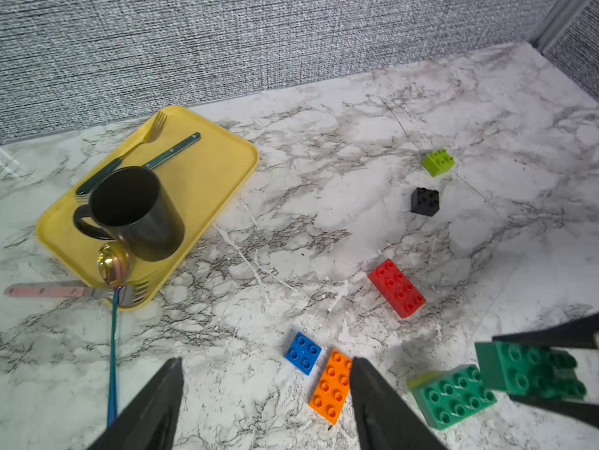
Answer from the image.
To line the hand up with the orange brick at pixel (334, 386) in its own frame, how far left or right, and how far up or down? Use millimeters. right by 79 millimeters, then down by 187 millimeters
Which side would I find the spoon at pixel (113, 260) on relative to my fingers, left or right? left
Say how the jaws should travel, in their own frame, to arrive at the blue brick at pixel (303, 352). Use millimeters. right by 47 millimeters, then down by 162 millimeters, then forward by 134 millimeters
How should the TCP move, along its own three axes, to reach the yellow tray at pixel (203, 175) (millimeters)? left by 92 millimeters, then down by 33 millimeters, then forward by 339 millimeters
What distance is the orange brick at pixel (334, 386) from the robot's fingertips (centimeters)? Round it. 23 centimeters
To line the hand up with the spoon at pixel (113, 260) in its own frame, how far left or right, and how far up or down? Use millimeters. left by 184 millimeters, then down by 94 millimeters
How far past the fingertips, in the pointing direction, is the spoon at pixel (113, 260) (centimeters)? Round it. 20 centimeters
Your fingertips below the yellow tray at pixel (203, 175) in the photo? yes
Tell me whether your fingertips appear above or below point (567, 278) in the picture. below
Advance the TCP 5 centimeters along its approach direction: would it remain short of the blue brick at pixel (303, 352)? yes
